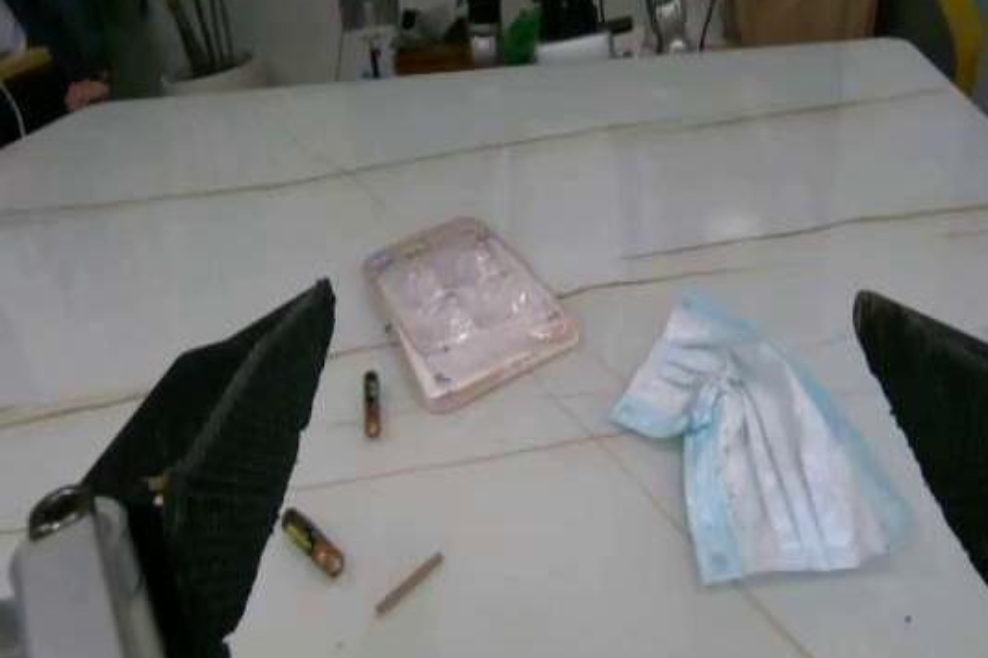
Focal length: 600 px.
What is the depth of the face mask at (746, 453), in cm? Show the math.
Actual span ≈ 15.2 cm
Edges: (665, 327), (821, 570)
Apparent span = √((821 − 665)² + (570 − 327)²) = 289 px
Distance from the camera = focal length × actual span / apparent span = 600 × 15.2 / 289 = 31.6 cm
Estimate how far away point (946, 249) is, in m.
0.420
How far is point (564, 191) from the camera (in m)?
0.559
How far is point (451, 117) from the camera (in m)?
0.753
